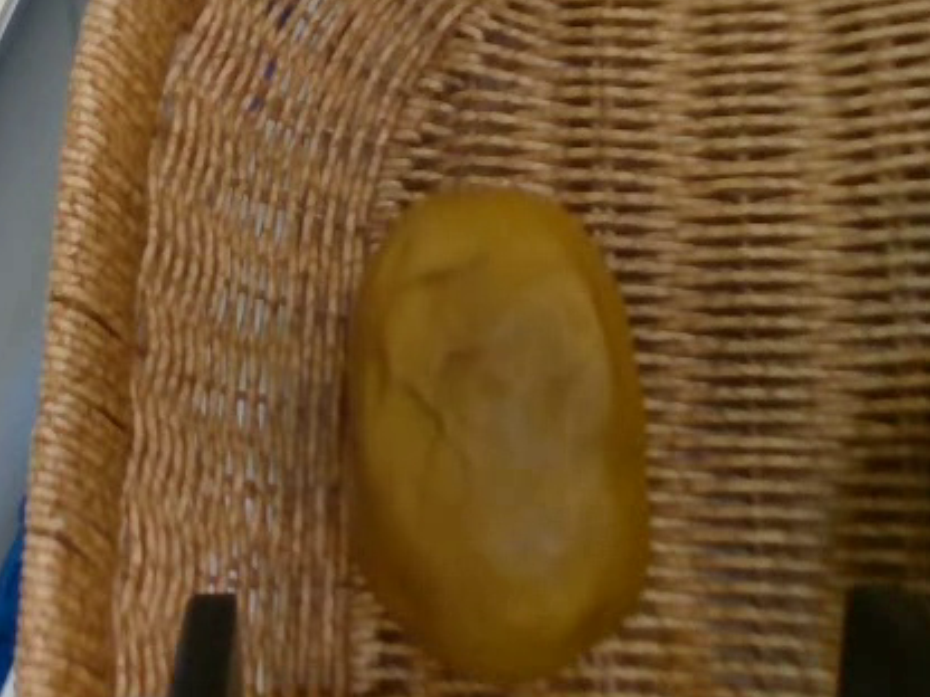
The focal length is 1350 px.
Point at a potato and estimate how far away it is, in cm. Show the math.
Location: (497, 421)
Opposite edges: (483, 188), (508, 685)
Span in pixels = √((508 − 483)² + (685 − 188)²) = 498 px
True span ≈ 9.1 cm
Depth = focal length × true span ÷ span in pixels = 1350 × 9.1 ÷ 498 = 24.7 cm
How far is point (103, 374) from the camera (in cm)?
25.4
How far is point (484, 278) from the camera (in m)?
0.242
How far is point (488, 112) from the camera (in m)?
0.308
